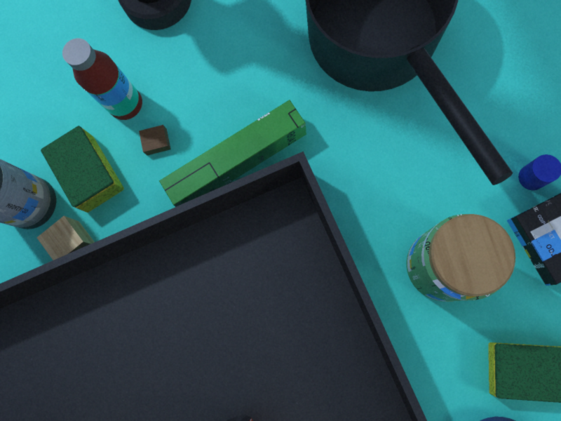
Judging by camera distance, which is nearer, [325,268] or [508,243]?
[508,243]

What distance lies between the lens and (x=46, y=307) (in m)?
0.63

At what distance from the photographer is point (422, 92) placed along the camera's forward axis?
0.65m

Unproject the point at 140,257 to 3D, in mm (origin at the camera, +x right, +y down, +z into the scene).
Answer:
(-171, 57, 637)

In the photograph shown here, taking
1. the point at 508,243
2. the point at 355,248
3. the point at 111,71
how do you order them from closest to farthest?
the point at 508,243
the point at 111,71
the point at 355,248

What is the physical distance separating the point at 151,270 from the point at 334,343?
0.768 feet

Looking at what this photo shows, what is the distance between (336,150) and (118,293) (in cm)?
31.9

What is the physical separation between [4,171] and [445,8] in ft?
1.74

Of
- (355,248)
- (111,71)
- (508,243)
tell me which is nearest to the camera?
(508,243)

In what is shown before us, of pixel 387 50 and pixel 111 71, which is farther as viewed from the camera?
pixel 387 50

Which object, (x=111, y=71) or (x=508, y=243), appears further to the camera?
(x=111, y=71)

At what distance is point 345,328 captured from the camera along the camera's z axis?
605 millimetres

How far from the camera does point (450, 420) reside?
1.908ft

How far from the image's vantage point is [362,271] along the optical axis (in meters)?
0.62

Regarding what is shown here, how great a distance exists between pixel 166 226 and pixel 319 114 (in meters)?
0.23

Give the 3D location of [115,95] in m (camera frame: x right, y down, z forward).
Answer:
(-0.192, -0.134, 0.608)

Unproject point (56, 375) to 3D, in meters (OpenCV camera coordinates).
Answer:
(-0.265, 0.195, 0.618)

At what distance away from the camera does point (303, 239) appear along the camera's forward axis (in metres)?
0.63

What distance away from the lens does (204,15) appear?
2.277 ft

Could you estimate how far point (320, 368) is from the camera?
23.57 inches

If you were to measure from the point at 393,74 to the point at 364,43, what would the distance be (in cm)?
8.1

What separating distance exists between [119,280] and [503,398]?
45.4 cm

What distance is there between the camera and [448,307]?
604 mm
